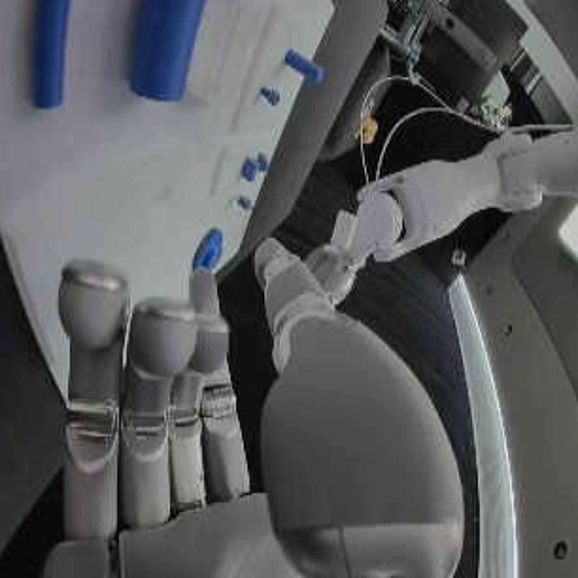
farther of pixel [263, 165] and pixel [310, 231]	pixel [310, 231]
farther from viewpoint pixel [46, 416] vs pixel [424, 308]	pixel [424, 308]
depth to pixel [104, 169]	12.7 centimeters
